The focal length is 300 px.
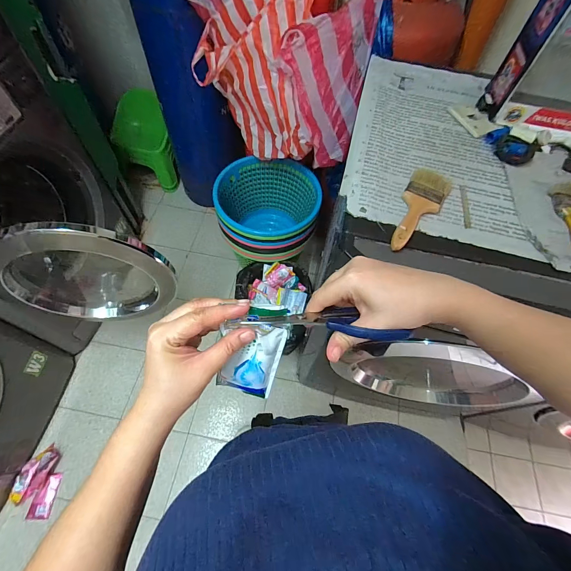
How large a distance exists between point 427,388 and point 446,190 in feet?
2.129

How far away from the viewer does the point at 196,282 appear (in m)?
1.671

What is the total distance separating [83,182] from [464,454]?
2018 millimetres

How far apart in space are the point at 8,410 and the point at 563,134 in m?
1.852

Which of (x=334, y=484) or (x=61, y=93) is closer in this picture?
(x=334, y=484)

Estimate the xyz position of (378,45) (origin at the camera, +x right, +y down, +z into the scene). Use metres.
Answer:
(0.268, -0.690, 0.868)

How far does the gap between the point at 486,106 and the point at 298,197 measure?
81.1cm

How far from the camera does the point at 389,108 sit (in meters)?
0.723

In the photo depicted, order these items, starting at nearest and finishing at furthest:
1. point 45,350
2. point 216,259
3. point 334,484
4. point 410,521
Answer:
point 410,521, point 334,484, point 45,350, point 216,259

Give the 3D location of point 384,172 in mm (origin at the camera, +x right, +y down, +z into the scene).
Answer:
(203, -231, 620)

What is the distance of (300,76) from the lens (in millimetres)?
952

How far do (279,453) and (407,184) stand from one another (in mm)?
541

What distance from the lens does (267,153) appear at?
1266 mm

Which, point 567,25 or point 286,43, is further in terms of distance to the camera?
point 286,43

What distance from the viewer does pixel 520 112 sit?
67.4cm

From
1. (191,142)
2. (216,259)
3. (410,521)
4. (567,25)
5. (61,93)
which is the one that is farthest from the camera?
(216,259)

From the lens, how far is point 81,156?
1204mm

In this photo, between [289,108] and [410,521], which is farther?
[289,108]

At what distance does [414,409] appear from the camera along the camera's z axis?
136.2cm

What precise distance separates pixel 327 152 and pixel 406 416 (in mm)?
1169

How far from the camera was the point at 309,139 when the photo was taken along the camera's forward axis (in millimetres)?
1044

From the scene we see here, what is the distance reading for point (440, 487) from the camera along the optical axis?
22.6cm

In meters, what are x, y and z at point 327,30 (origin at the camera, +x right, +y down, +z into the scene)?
(0.124, -0.745, 0.883)
